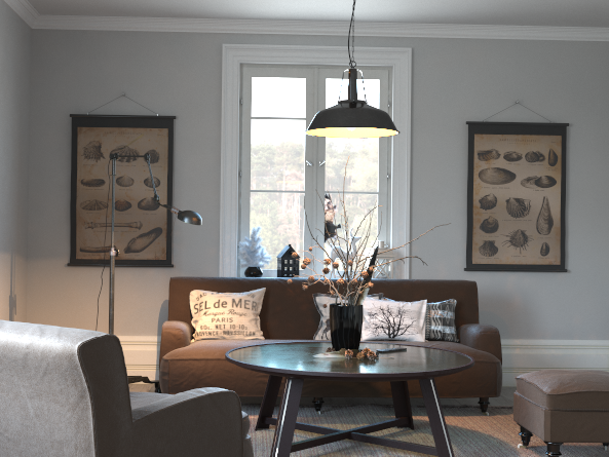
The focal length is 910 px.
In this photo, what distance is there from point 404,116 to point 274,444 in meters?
3.33

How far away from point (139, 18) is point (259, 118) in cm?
116

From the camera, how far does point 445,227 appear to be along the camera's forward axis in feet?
22.9

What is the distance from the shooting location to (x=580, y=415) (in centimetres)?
436

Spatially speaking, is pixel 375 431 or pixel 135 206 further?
pixel 135 206

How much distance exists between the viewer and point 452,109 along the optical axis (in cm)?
699

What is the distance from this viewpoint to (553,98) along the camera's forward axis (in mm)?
7046

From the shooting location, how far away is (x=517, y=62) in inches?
277

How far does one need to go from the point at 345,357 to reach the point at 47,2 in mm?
3443

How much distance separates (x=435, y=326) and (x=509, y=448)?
54.7 inches

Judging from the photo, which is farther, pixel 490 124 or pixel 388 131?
pixel 490 124

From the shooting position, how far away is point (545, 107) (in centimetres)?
704

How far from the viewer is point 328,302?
19.9ft

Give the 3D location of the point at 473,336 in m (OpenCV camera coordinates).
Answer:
(1.09, 0.69, 5.88)

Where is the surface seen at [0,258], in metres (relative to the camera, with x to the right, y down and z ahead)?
(-2.02, 0.20, 5.99)

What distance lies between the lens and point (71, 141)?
6.79 m

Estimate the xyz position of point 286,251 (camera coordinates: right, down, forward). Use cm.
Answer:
(-14, 17, 674)

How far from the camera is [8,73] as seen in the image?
6.14 metres

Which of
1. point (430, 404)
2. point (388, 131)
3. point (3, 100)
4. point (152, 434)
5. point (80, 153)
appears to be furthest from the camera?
point (80, 153)

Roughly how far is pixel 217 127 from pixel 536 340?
9.58 ft

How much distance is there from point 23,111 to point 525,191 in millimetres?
3790

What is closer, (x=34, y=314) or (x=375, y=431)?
(x=375, y=431)

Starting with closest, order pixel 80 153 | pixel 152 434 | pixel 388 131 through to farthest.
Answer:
pixel 152 434 < pixel 388 131 < pixel 80 153
